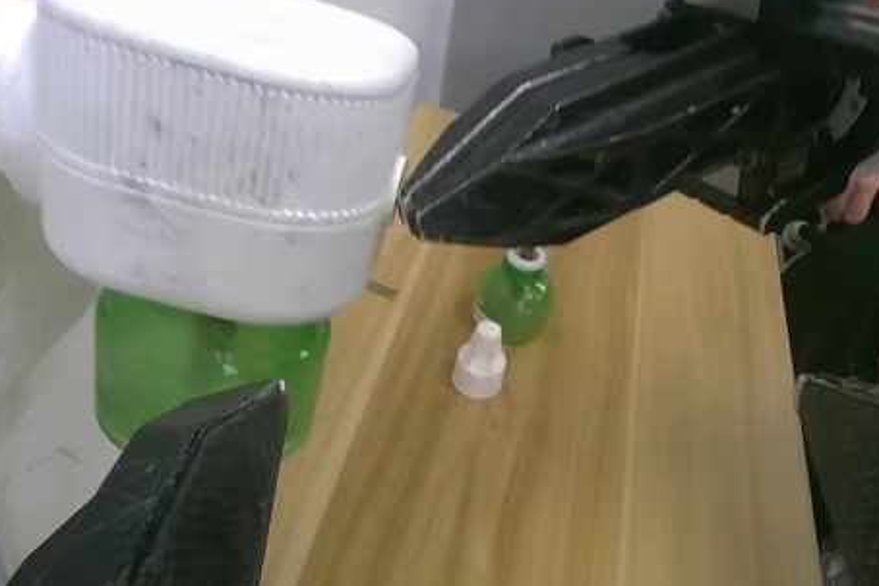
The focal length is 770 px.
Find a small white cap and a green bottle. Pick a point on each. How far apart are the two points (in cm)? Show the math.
Small white cap: at (479, 358), depth ≈ 40.7 cm
Green bottle: at (517, 294), depth ≈ 42.8 cm
Difference in the image plane ≈ 4.1 cm
Depth difference = 42.8 - 40.7 = 2.1 cm
Straight-line distance = sqrt(difference in the image plane^2 + depth difference^2) = sqrt(4.1^2 + 2.1^2) = 4.6 cm
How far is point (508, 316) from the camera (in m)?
0.43
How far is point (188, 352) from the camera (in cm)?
12.0
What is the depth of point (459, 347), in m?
0.44
